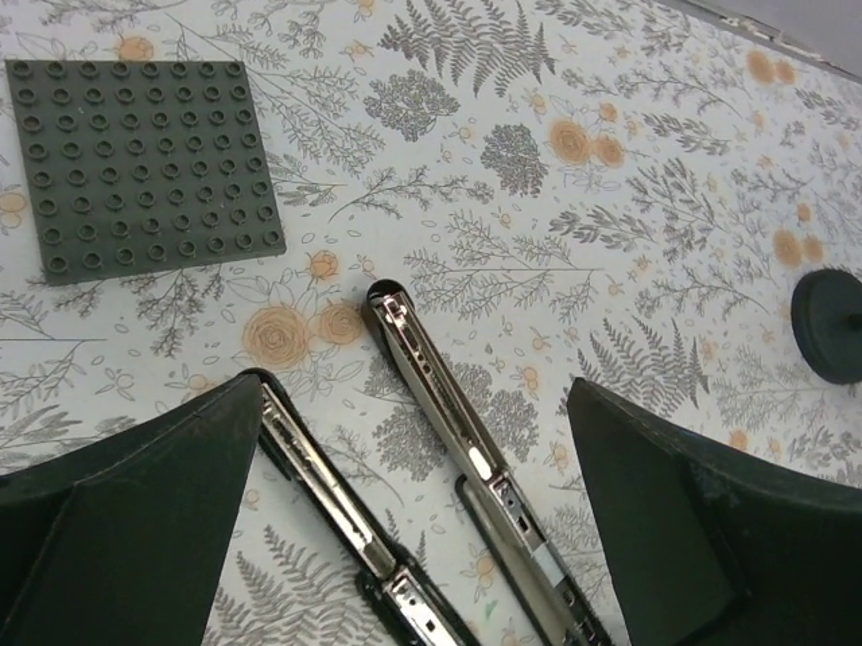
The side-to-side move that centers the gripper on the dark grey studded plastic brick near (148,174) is 6.1 inches to the left.
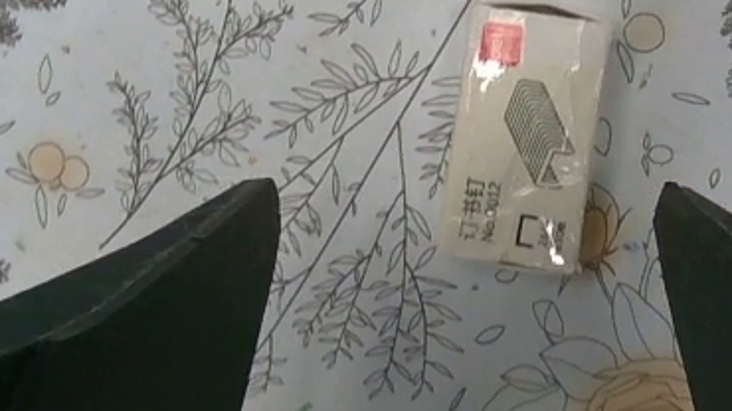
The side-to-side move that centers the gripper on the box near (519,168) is 0.4 inches to the right.
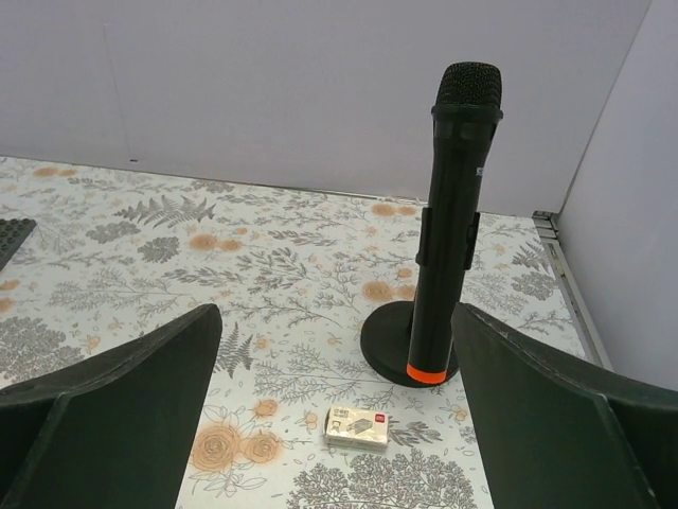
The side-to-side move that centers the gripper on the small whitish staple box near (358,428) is 0.7 inches to the right.
